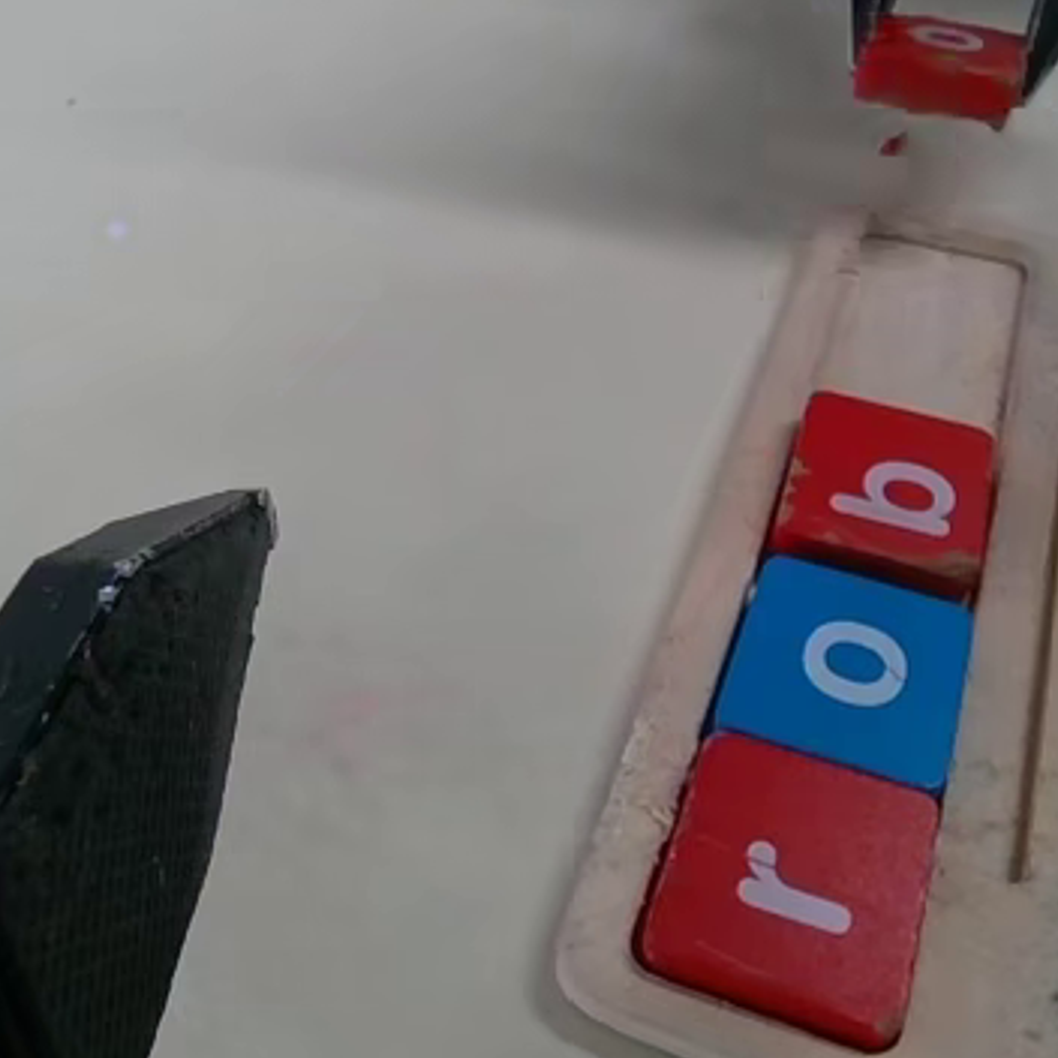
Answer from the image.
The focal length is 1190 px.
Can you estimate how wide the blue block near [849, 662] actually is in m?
0.031 m
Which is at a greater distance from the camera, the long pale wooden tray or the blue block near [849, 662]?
the long pale wooden tray
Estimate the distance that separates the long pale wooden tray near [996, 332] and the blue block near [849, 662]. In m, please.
0.088 m
